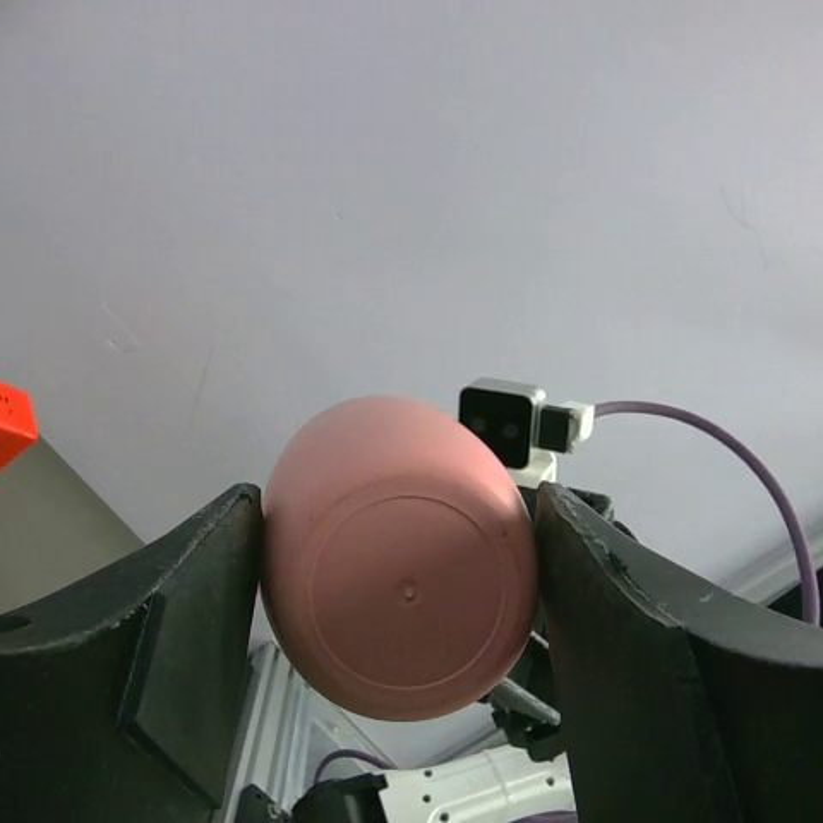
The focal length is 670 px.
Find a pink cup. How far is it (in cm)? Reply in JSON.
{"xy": [402, 564], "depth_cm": 12.9}
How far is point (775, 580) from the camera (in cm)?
81.1
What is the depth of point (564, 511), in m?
0.12
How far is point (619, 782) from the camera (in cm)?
8.9
